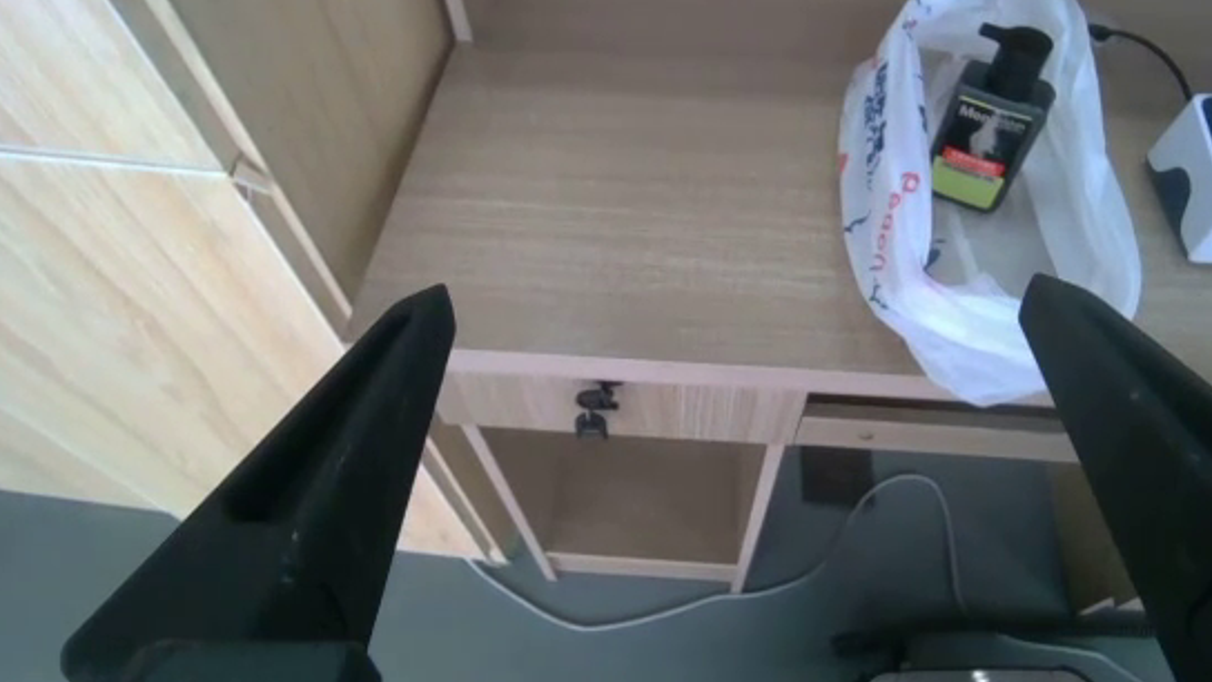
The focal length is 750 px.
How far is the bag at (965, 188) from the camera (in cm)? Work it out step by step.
Physical span ~ 17.0 cm
Edge pixels: (842, 216), (1105, 157)
Span in pixels = sqrt((1105 - 842)**2 + (216 - 157)**2) = 270 px
Distance = focal length * physical span / span in pixels = 750 * 17.0 / 270 = 47.2 cm
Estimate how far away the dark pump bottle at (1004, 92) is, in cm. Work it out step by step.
Physical span ~ 12.8 cm
Edge pixels: (958, 202), (1032, 29)
Span in pixels = sqrt((1032 - 958)**2 + (202 - 29)**2) = 188 px
Distance = focal length * physical span / span in pixels = 750 * 12.8 / 188 = 51.1 cm
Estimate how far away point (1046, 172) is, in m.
0.527
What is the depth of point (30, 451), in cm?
89.7
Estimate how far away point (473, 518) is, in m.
0.936
